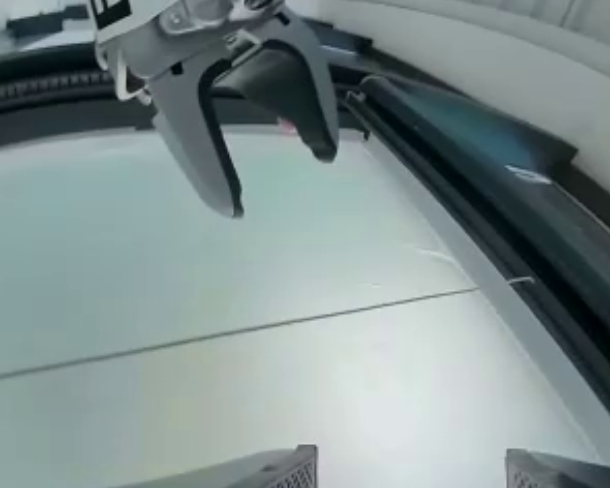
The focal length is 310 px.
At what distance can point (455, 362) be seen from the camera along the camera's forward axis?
212 mm

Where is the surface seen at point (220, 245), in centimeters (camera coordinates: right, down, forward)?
(-7.3, 0.0, 28.2)

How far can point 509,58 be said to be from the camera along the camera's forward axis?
3.143ft

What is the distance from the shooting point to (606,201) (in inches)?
24.30

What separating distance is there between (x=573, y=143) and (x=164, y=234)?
42.47 inches

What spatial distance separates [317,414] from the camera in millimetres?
173

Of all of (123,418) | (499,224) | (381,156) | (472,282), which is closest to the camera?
(123,418)

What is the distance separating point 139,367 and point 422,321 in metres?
0.21

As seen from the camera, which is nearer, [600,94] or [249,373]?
[249,373]

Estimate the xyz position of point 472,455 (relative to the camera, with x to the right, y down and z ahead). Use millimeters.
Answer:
(102, 138, 153)

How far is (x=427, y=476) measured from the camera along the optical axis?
14.3 cm

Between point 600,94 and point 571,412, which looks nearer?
point 571,412

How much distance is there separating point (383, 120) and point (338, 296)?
27.8 cm

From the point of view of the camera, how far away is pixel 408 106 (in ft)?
1.33

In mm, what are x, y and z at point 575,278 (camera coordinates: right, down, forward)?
(194, 18, 171)

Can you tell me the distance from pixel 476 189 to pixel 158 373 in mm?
298

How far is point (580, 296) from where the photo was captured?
16.4cm

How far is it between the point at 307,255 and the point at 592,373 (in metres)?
0.25

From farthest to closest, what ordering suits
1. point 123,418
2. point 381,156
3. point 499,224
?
point 381,156 > point 499,224 > point 123,418

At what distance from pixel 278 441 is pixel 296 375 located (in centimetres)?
4.5

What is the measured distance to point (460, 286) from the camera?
284 millimetres

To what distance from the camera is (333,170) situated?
42.8 cm
